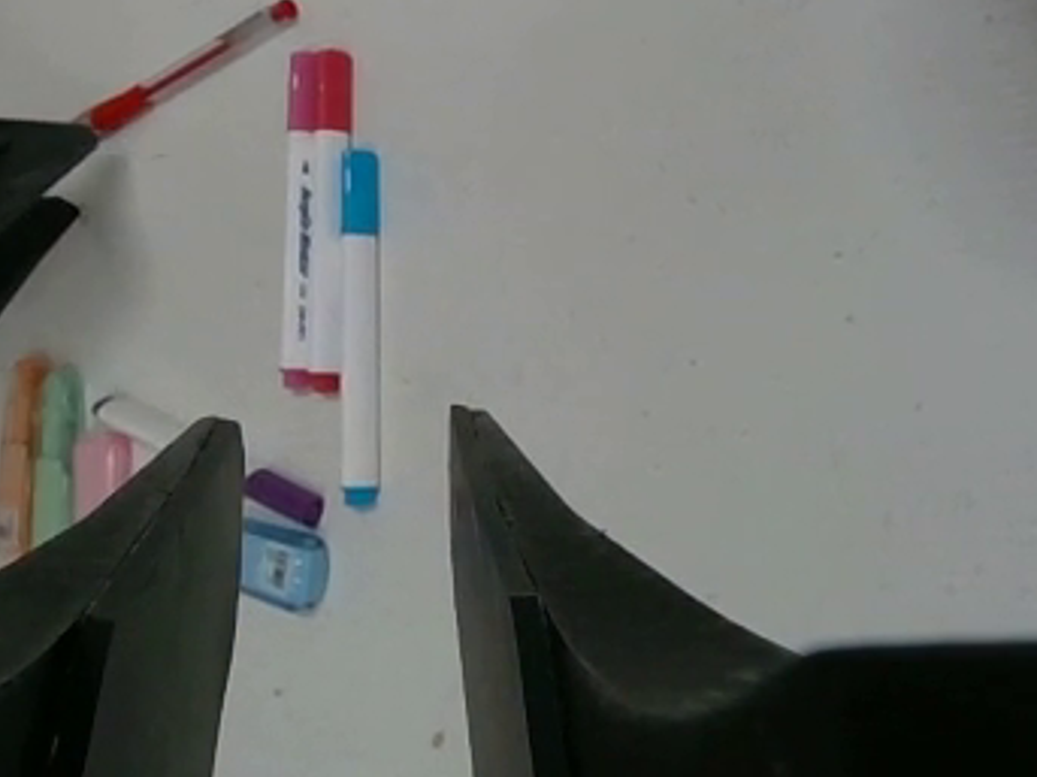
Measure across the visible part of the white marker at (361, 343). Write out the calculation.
Real span ≈ 12.2 cm
Opposite edges: (361, 149), (361, 506)
Span in pixels = 506 - 149 = 357 px
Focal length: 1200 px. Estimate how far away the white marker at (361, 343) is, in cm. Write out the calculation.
Depth = focal length · real span / span in pixels = 1200 · 12.2 / 357 = 41.0 cm
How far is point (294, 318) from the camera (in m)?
0.424
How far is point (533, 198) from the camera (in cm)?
37.9
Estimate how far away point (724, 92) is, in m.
0.342
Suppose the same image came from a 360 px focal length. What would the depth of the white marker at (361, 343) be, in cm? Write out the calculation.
Depth = focal length · real span / span in pixels = 360 · 12.2 / 357 = 12.3 cm
